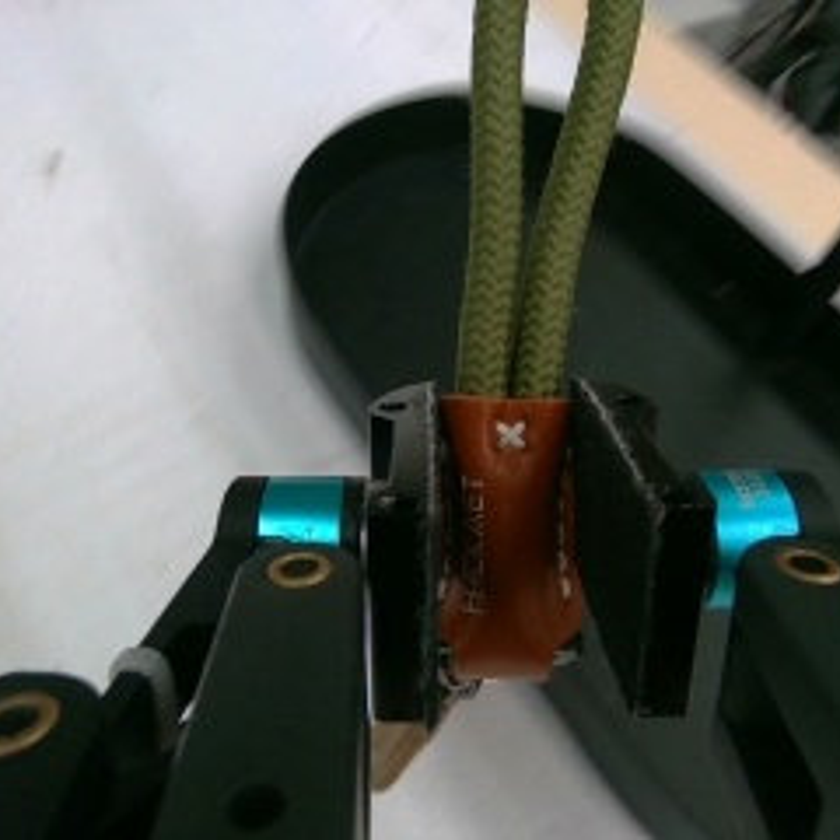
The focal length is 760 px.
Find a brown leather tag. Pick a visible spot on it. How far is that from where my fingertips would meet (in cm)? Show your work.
Where the fingertips would meet: at (486, 463), depth ≈ 11.2 cm
Brown leather tag: at (512, 596), depth ≈ 8.7 cm
Ahead = object depth - fingertip depth = 8.7 - 11.2 = -2.5 cm
Right of the fingertips ≈ 0.1 cm
Down from the fingertips ≈ 1.4 cm
Distance = √(ahead² + right² + down²) = √((-2.5)² + 0.1² + 1.4²) = 2.9 cm
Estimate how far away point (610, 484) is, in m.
0.078
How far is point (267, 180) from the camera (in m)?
0.296
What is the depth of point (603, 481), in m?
0.080
